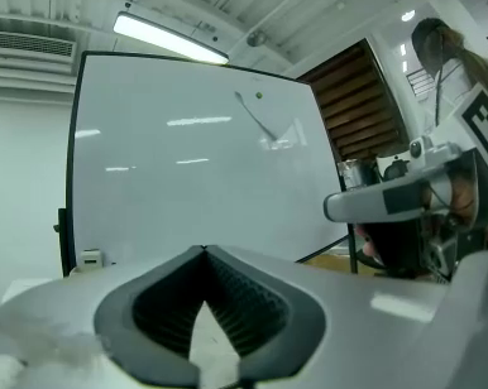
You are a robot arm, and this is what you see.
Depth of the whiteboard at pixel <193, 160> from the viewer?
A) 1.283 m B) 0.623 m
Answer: B
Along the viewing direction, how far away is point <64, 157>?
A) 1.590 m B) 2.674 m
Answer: A
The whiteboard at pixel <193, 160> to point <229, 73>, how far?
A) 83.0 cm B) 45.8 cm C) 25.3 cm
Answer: B
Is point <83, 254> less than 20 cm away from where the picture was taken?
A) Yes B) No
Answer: B
